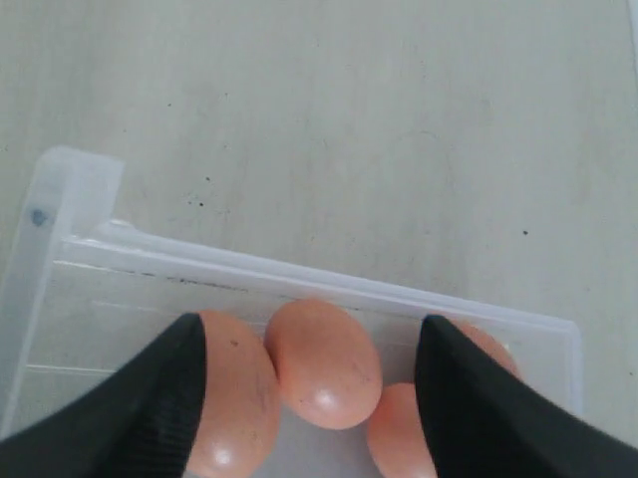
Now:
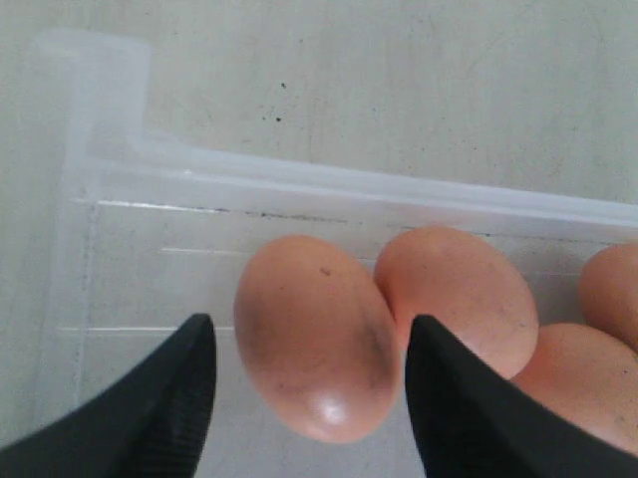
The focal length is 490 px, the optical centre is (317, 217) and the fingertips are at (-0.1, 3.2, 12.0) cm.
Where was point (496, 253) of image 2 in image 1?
[358, 325]
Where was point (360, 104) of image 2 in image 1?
[267, 198]
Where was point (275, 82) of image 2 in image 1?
[202, 176]
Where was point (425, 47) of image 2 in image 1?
[320, 161]
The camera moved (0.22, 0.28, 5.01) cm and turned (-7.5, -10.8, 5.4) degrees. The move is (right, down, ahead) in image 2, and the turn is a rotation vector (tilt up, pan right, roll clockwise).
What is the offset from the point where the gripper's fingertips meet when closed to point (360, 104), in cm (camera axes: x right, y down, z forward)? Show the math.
Match in image 1: (267, 198)
Lens distortion: small
Without the rotation = (267, 198) rotated by (7.5, 10.8, -5.4) degrees = (355, 134)
Parallax in y = 134 − 104 = 30 px
Pixels from centre = 134 − 217 = -83 px
Depth = (focal length × move down − pixels from centre × move ahead) / parallax = (490 × 0.28 − (-83) × 5.01) / 30 = (137.2 − (-415.83)) / 30 = 553.03 / 30 = 18.4 cm
Right of the camera = (x − centre x) × depth / focal length = (360 − 317) × 18.4 / 490 = 1.6 cm
Down from the camera = (y − centre y) × depth / focal length = (104 − 217) × 18.4 / 490 = -4.2 cm
From the fingertips = (right, down, depth) − fingertips = (1.6, -4.2, 18.4) − (-0.1, 3.2, 12.0) = (1.7, -7.4, 6.4) cm
If I closed now, would that point be between the fingertips? no
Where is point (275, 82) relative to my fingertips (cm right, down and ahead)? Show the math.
Match in image 1: (202, 176)
Lens distortion: small
Without the rotation = (202, 176) rotated by (7.5, 10.8, -5.4) degrees = (289, 119)
Parallax in y = 119 − 82 = 37 px
Pixels from centre = 119 − 217 = -98 px
Depth = (focal length × move down − pixels from centre × move ahead) / parallax = (490 × 0.28 − (-98) × 5.01) / 37 = (137.2 − (-490.98)) / 37 = 628.18 / 37 = 17.0 cm
Right of the camera = (x − centre x) × depth / focal length = (275 − 317) × 17.0 / 490 = -1.5 cm
Down from the camera = (y − centre y) × depth / focal length = (82 − 217) × 17.0 / 490 = -4.7 cm
From the fingertips = (right, down, depth) − fingertips = (-1.5, -4.7, 17.0) − (-0.1, 3.2, 12.0) = (-1.4, -7.9, 5.0) cm
If I closed now, would that point be between the fingertips? no
